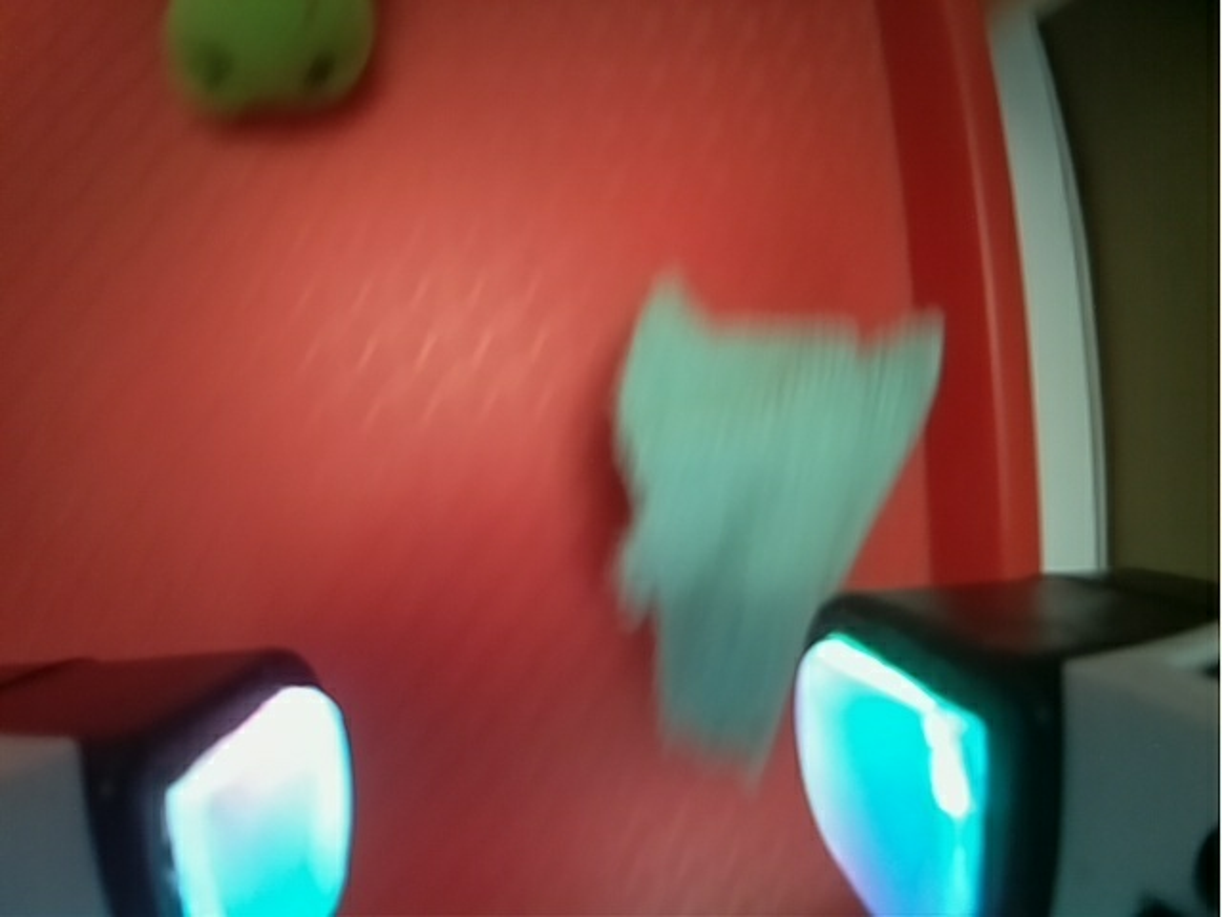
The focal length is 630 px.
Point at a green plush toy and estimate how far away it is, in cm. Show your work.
Location: (243, 56)
Edge pixels: (170, 57), (367, 57)
Apparent size = 367 - 170 = 197 px
Actual size ≈ 3.5 cm
Distance from the camera = focal length · actual size / apparent size = 630 · 3.5 / 197 = 11.2 cm
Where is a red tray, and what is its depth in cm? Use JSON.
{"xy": [312, 354], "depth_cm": 12.5}
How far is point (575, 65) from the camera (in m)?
0.131
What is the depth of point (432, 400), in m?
0.128
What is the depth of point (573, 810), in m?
0.134
